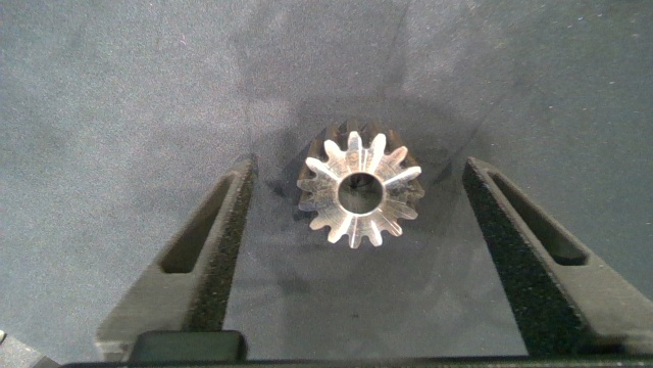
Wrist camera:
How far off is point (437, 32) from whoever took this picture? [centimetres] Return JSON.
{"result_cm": 11.2}
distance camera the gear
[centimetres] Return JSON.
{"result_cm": 11.6}
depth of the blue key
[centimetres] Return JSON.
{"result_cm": null}
